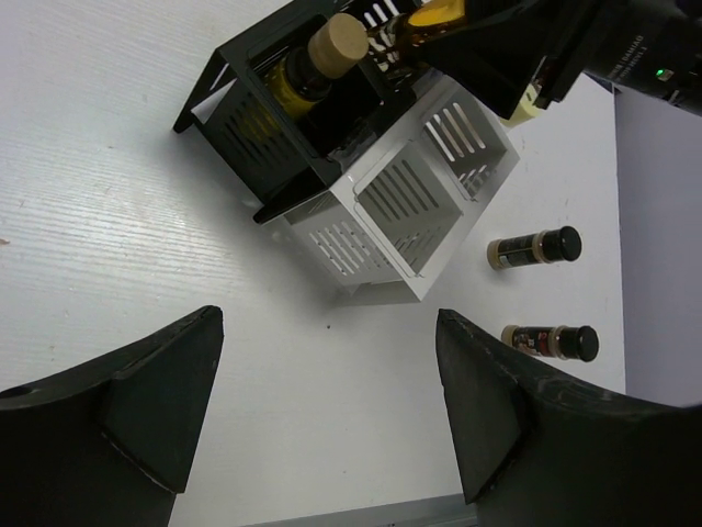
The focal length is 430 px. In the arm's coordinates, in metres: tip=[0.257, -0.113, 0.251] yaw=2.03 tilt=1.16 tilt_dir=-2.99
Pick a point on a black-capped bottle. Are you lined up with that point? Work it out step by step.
Black-capped bottle: pixel (564, 343)
Spot straight below the gripper: (169, 331)
Offset right in the picture ~ 0.403 m
Offset up in the picture ~ -0.008 m
Picture right, in the arm's axes = (cos(yaw), sin(yaw)) = (cos(2.03), sin(2.03)) = (-0.443, 0.896)
Picture up, in the arm's axes = (-sin(yaw), cos(yaw)) = (-0.896, -0.443)
Move = offset right * picture right + offset up * picture up = 0.403 * (-0.443, 0.896) + (-0.008) * (-0.896, -0.443) = (-0.171, 0.365) m
New position = tip + move = (0.257, -0.113) + (-0.171, 0.365) = (0.086, 0.252) m
Distance to move = sqrt((-0.171)**2 + 0.365**2) = 0.403 m
Lined up (within 0.02 m)? 0.403 >= 0.02, so no
